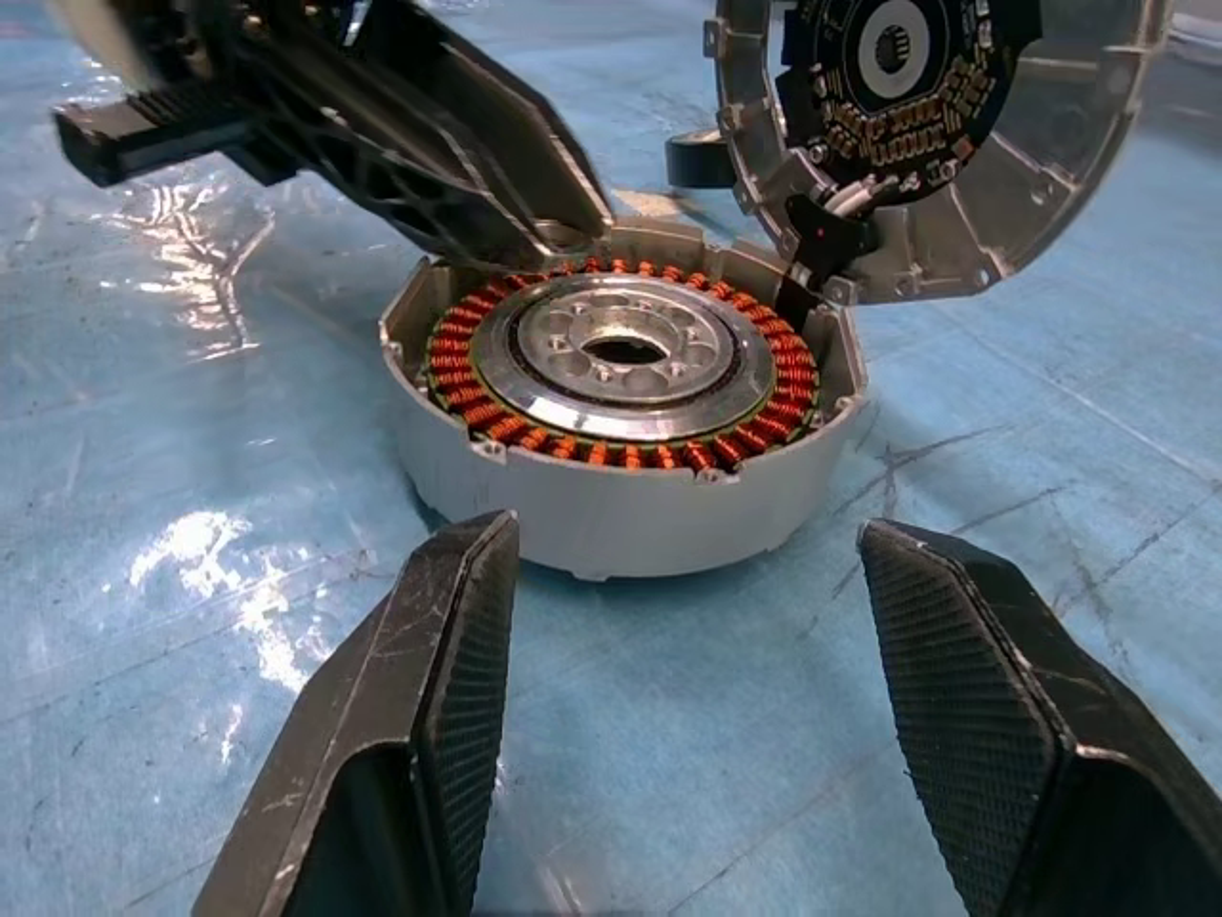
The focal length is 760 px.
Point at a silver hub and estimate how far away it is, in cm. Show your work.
Position in the image: (634, 358)
Edge pixels: (472, 358), (770, 358)
Span in the image = 770 - 472 = 298 px
Real span ≈ 5.9 cm
Depth = focal length · real span / span in the image = 760 · 5.9 / 298 = 15.0 cm
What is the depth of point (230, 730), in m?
0.118
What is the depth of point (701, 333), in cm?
15.6
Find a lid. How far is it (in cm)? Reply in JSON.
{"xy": [957, 125], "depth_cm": 12.9}
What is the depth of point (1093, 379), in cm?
20.4
